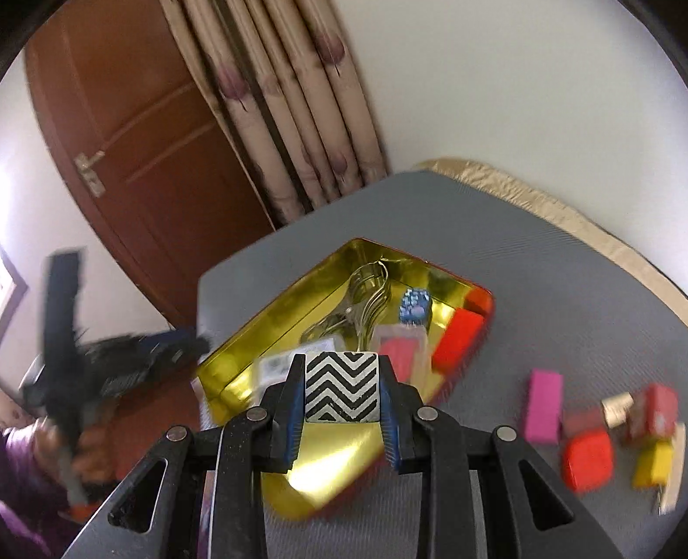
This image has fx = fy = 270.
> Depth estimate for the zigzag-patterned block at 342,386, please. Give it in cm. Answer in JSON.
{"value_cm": 9.9}
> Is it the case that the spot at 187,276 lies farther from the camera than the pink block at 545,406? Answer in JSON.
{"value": true}
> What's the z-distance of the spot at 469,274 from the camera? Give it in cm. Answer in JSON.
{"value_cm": 32.3}
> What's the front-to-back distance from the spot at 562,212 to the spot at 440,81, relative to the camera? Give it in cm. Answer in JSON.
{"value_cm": 7.9}
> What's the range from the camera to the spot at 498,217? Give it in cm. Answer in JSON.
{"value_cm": 38.5}
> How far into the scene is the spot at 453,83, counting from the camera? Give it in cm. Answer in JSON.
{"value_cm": 39.7}
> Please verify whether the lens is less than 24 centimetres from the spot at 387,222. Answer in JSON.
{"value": false}
